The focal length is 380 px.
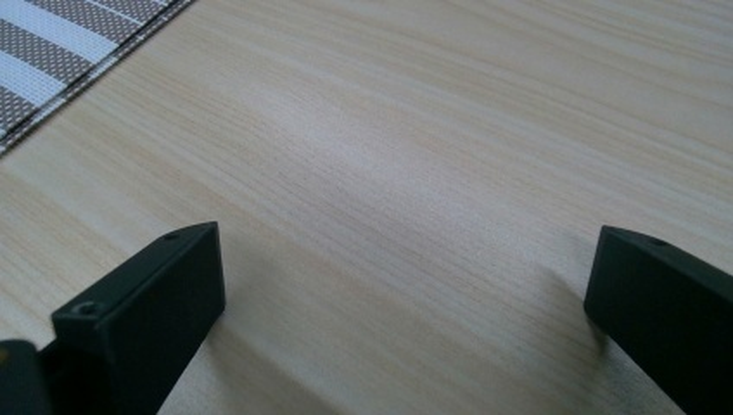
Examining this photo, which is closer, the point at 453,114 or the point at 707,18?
the point at 453,114

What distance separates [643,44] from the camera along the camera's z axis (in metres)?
0.14

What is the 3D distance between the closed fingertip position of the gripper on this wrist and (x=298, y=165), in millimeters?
35

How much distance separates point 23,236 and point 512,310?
0.442ft

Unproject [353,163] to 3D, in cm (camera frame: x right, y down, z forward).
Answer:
(-0.4, -1.3, 11.5)

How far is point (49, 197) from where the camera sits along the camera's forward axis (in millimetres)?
110

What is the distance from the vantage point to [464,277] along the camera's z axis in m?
0.10

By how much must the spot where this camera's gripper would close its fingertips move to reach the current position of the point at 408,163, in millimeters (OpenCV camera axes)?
(4, -20, 3)

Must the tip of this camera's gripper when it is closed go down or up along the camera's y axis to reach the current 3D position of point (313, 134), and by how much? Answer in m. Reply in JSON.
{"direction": "up", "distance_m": 0.030}

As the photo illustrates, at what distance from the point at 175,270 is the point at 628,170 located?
0.414ft

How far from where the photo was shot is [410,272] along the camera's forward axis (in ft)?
0.33

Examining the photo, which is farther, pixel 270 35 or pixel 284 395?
pixel 270 35

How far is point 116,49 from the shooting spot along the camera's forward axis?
0.446ft

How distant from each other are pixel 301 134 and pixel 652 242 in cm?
9.5

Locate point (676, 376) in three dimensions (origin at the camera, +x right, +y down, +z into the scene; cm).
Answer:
(5.4, 2.9, 6.4)

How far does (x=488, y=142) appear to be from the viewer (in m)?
0.12

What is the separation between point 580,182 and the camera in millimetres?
113

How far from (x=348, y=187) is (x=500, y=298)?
5.2 centimetres

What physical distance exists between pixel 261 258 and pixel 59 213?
0.06 m

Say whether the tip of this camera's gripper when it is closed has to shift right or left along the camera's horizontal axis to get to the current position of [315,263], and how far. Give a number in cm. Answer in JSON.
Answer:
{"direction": "left", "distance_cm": 2.2}

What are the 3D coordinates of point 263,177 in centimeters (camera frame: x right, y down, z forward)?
(-3.1, -0.9, 11.3)

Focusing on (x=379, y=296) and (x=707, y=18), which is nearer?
(x=379, y=296)

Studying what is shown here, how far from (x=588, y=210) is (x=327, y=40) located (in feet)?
0.35

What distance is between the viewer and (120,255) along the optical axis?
102 millimetres

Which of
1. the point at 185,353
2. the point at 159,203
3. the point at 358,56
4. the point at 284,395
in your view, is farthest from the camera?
the point at 358,56

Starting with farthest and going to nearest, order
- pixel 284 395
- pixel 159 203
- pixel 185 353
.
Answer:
pixel 159 203 > pixel 284 395 > pixel 185 353

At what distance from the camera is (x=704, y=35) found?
0.468 feet
